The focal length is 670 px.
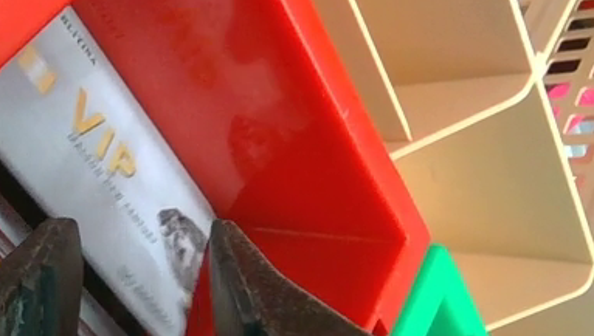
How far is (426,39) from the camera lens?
0.725 ft

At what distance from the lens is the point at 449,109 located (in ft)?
0.707

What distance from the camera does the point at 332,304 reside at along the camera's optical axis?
171 millimetres

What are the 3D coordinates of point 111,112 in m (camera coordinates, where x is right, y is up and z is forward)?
(-0.050, 0.015, 0.175)

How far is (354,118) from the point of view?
0.517 ft

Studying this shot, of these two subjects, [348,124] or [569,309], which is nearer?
[348,124]

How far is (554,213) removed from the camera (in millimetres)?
246

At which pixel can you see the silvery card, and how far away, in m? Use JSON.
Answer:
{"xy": [103, 160], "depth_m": 0.174}

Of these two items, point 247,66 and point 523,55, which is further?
point 523,55

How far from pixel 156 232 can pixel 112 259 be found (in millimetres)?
17

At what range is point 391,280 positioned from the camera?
0.171m

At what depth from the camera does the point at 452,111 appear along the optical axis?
0.702 feet

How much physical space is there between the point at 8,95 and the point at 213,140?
0.182 feet

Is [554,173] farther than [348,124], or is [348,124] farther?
[554,173]

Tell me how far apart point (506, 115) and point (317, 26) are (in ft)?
0.338

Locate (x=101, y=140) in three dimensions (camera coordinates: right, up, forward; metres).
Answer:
(-0.052, 0.007, 0.173)

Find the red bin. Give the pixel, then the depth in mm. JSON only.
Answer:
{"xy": [250, 82], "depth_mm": 158}

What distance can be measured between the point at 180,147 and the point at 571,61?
9.61 inches

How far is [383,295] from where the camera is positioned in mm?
168
